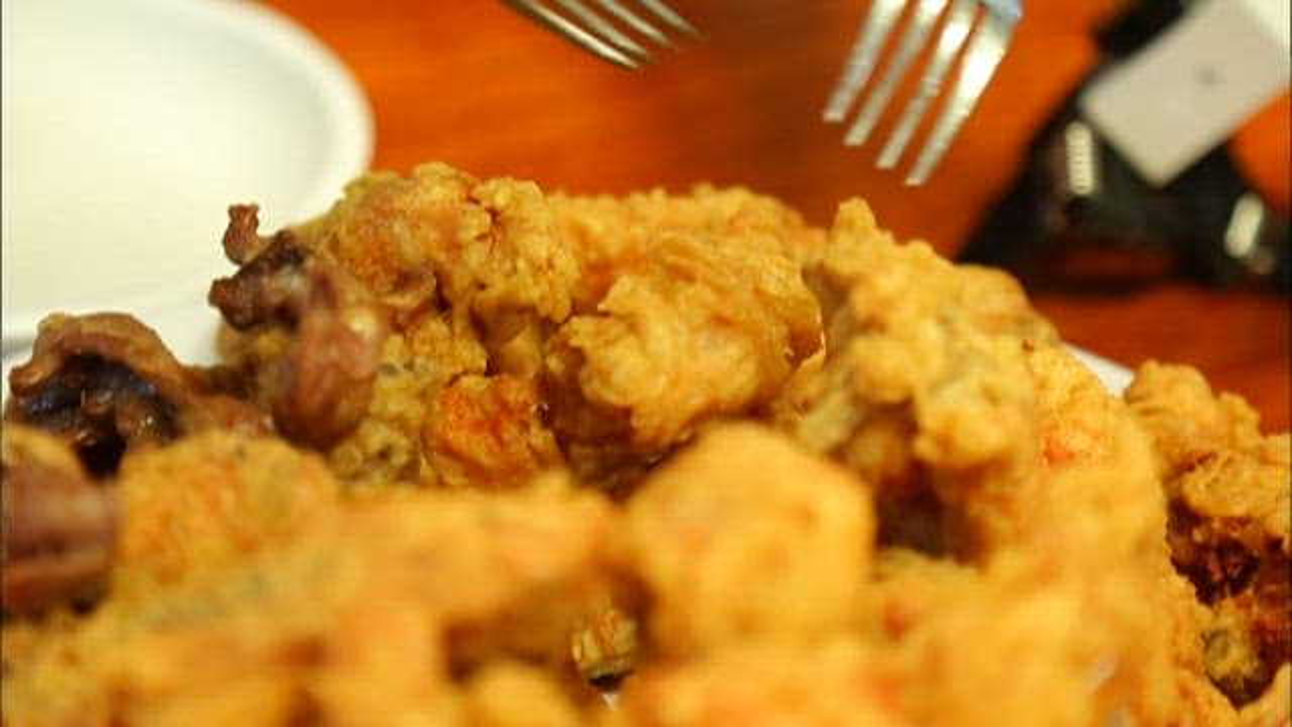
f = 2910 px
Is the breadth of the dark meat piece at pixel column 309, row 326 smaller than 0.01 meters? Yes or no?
no
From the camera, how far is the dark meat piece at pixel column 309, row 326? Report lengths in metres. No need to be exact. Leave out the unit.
0.45
